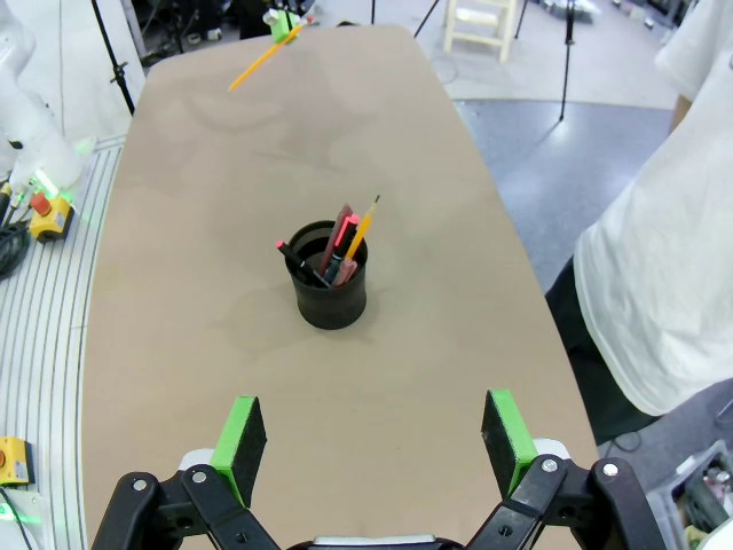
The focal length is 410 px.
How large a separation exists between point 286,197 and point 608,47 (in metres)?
3.758

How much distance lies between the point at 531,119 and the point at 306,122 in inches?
77.03

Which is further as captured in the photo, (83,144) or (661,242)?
(83,144)

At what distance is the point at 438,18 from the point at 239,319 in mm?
3225

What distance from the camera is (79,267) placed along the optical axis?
0.670m

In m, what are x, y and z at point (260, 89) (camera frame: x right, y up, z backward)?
(-0.201, 0.371, -0.708)

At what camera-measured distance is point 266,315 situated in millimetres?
486

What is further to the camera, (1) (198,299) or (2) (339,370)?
(1) (198,299)

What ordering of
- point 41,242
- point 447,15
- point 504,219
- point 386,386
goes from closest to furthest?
point 386,386
point 504,219
point 41,242
point 447,15

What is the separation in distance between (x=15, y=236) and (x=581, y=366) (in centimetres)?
117.6

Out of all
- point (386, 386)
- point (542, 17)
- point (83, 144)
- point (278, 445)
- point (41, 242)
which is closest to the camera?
point (278, 445)

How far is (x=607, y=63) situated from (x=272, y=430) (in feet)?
11.841

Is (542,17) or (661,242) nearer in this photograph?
(661,242)

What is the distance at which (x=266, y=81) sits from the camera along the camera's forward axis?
2.363ft

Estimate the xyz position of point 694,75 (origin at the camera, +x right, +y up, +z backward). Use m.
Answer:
(0.426, 0.276, -0.367)

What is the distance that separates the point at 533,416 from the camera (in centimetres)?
42.8

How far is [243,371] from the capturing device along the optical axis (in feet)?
1.483

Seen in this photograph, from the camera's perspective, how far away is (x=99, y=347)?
0.458m

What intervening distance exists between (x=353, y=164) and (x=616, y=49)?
3709mm

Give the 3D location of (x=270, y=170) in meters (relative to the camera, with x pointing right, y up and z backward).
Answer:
(-0.146, 0.176, -0.602)

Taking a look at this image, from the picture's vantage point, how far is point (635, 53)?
2842 mm

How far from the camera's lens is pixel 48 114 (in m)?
0.646

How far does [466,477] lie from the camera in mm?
398
